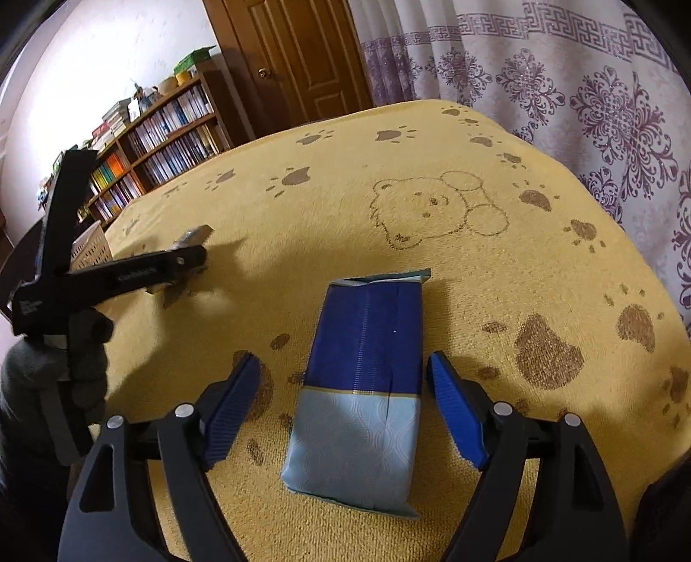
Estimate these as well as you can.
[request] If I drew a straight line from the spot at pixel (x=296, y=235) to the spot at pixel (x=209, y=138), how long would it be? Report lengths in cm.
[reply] 156.3
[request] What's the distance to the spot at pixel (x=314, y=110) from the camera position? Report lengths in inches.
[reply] 53.8
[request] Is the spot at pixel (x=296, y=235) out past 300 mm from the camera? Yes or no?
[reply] no
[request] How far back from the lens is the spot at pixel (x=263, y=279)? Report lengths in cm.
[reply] 19.0
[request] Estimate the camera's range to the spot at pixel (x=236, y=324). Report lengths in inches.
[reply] 6.7
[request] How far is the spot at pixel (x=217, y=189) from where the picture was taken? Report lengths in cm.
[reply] 34.8
